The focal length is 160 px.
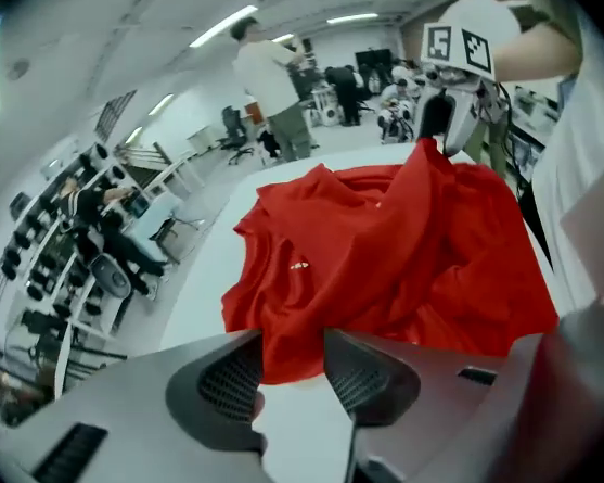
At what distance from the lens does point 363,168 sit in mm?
269

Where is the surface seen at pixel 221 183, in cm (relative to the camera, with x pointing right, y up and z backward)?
(-150.6, 110.0, -281.5)

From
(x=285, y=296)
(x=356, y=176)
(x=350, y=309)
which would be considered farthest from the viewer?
(x=356, y=176)

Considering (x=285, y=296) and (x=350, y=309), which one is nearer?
(x=350, y=309)

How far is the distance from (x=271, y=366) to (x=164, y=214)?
2.128 m

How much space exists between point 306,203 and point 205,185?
373.0 centimetres

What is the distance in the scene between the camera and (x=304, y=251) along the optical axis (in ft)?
0.689

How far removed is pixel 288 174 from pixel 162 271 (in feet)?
6.597

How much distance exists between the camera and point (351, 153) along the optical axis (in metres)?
0.380

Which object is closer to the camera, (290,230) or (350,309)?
(350,309)

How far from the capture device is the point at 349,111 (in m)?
2.576

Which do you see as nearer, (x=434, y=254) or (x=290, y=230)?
(x=434, y=254)

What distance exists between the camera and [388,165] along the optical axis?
26.0cm

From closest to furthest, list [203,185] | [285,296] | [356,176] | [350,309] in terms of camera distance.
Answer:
1. [350,309]
2. [285,296]
3. [356,176]
4. [203,185]

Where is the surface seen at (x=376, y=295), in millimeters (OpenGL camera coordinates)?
(70, -50, -141)

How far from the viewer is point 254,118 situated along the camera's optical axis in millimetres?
4016

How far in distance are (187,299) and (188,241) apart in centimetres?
217.1

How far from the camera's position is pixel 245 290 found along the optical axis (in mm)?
198

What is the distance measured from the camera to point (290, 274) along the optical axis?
20.8cm

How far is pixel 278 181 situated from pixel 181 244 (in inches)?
88.43

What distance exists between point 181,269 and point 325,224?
6.741 ft

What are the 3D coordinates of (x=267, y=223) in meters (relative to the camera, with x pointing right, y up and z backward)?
(-0.059, 0.032, -0.273)

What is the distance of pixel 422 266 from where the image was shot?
14.7 cm
